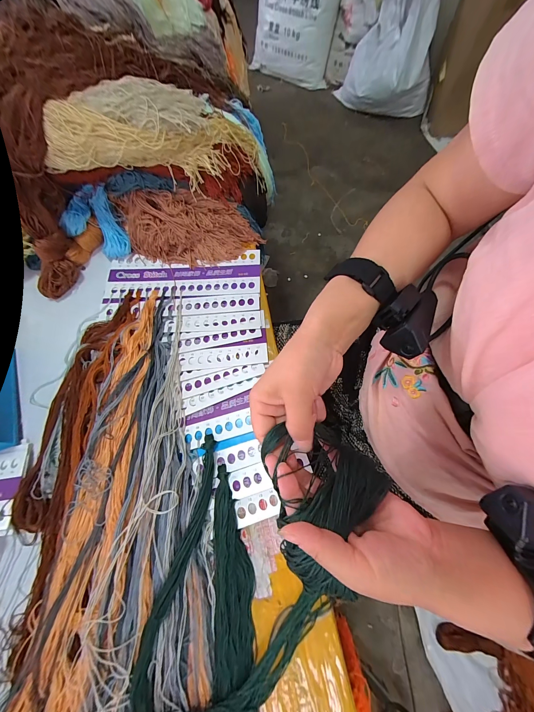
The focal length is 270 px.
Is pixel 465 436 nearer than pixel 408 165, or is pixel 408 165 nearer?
pixel 465 436

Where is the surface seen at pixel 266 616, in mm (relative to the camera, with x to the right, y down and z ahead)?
(0, 277, 283)

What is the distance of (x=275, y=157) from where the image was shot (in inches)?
45.60

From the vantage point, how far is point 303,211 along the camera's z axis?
44.84 inches

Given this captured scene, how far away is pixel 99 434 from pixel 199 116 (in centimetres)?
41.3

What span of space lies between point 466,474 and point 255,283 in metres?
0.345

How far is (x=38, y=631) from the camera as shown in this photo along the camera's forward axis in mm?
268

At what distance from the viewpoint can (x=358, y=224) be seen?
43.80 inches

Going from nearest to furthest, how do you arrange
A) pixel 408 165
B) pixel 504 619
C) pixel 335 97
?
pixel 504 619 → pixel 408 165 → pixel 335 97

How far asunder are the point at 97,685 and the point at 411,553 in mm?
322

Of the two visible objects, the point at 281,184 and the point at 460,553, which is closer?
the point at 460,553

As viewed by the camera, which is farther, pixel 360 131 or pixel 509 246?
pixel 360 131

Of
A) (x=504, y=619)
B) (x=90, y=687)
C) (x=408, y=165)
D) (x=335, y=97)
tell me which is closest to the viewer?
(x=504, y=619)

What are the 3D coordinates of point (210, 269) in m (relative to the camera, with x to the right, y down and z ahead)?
(-0.089, -0.135, 0.417)

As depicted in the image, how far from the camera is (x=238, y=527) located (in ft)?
1.004

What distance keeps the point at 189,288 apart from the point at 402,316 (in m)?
0.302

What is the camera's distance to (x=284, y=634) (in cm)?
27.6

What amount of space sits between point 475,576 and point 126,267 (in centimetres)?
52.1

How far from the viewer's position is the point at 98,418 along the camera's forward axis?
0.329 meters

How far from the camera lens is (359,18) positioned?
3.278ft

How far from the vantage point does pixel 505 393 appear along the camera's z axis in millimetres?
185

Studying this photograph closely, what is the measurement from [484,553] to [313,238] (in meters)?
1.112

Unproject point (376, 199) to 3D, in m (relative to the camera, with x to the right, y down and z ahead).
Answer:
(0.462, -0.660, 1.121)
